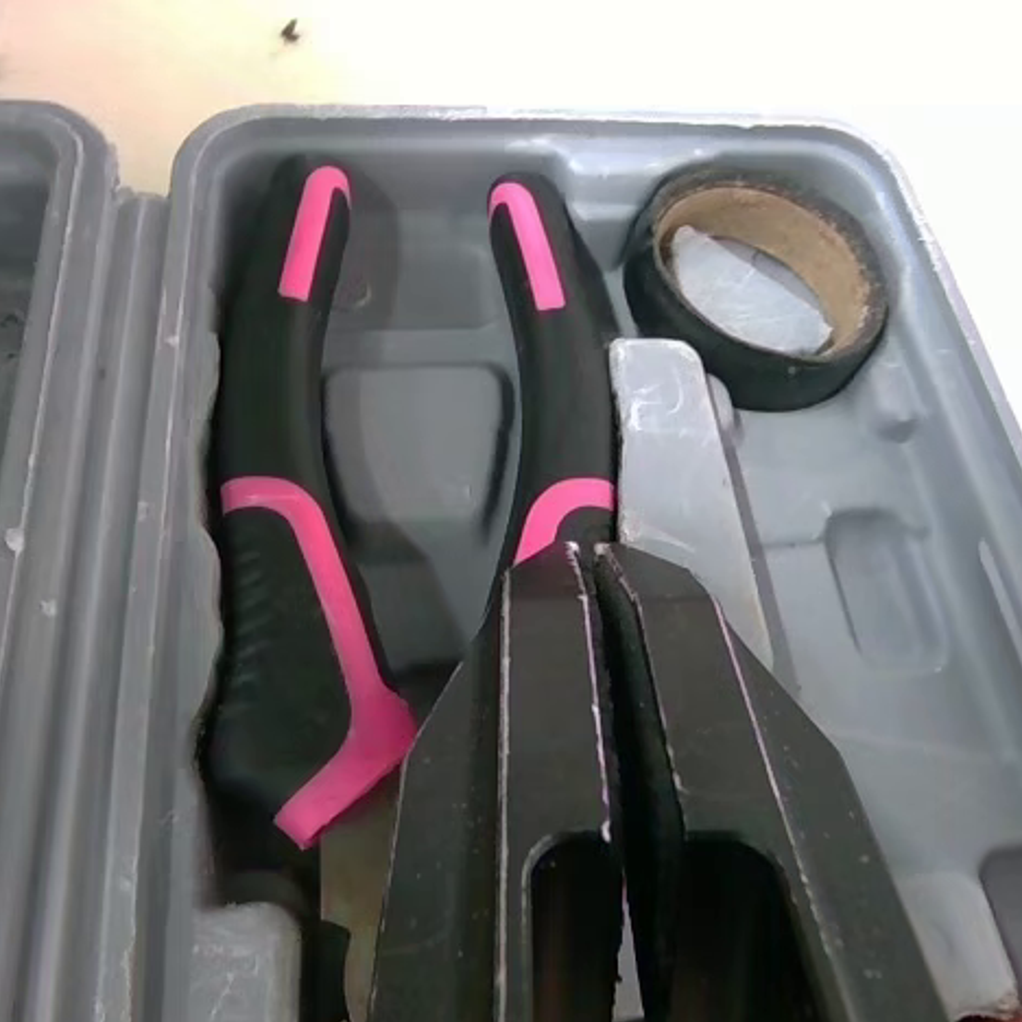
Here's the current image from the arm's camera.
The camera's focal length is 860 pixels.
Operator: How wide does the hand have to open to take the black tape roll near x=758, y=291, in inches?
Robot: Around 1.6 in across.
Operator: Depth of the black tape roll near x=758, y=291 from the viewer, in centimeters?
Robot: I'd say 13.2 cm.
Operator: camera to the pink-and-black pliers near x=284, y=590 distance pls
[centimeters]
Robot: About 9.6 cm.
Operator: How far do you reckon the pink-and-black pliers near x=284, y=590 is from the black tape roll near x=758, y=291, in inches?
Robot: About 3.4 in.
